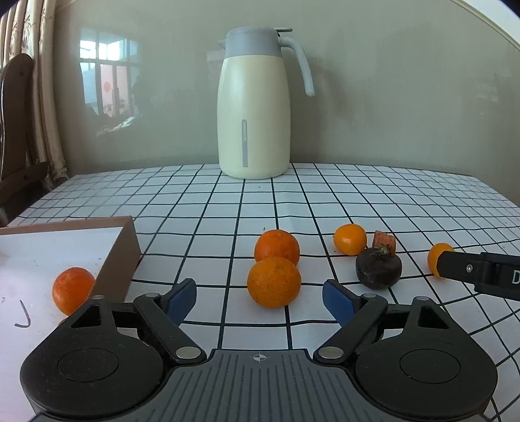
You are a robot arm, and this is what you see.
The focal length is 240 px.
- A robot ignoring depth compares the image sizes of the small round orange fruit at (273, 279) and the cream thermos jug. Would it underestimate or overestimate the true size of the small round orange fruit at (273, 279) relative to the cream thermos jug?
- Overestimate
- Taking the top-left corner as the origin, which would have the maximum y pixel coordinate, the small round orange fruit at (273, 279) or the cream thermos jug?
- The small round orange fruit
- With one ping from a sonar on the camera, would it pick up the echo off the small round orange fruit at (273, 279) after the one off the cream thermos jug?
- No
